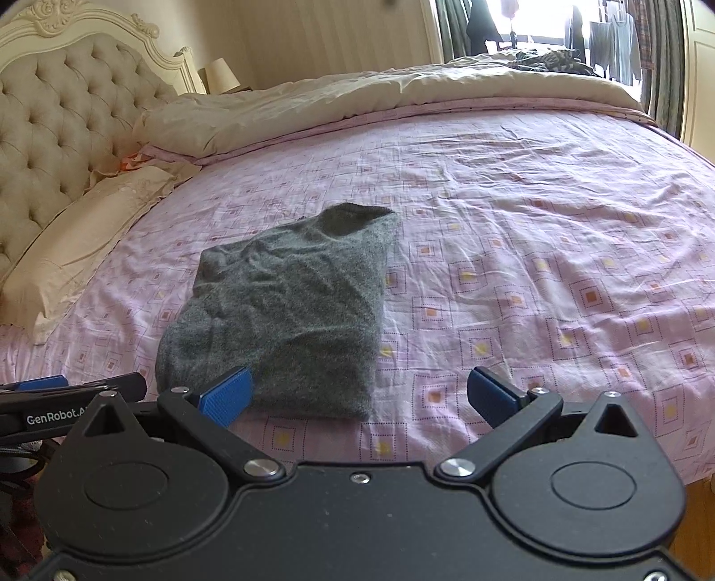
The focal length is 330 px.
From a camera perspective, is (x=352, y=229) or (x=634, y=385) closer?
(x=634, y=385)

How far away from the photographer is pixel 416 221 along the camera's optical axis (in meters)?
0.41

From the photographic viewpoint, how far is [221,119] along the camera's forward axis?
3.216ft

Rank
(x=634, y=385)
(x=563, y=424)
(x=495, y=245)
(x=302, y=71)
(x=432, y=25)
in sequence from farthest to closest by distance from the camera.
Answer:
(x=302, y=71)
(x=432, y=25)
(x=495, y=245)
(x=634, y=385)
(x=563, y=424)

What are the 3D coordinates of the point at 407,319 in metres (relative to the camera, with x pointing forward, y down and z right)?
(0.301, 0.024, 0.042)

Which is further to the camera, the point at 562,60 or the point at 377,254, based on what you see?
the point at 562,60

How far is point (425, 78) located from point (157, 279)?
2.778 feet

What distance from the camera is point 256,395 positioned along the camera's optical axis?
9.43 inches

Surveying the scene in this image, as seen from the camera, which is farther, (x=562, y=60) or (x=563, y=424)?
(x=562, y=60)

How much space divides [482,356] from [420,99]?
2.648 feet

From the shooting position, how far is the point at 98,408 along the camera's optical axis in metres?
0.07

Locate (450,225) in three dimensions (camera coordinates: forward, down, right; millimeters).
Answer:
(386, -81, 106)

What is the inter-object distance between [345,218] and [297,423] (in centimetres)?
23.3

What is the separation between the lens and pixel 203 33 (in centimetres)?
150.8

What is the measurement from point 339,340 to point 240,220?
370 mm

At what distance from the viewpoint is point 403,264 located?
1.153ft

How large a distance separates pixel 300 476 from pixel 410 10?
2.44 metres

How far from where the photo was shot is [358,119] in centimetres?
84.2

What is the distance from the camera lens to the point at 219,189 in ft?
2.24

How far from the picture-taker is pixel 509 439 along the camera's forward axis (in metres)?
0.07

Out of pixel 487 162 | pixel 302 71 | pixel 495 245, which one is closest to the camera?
pixel 495 245

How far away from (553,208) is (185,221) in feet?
2.11

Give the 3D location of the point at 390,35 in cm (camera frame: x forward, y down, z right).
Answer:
(175.0, -173.3, 19.4)
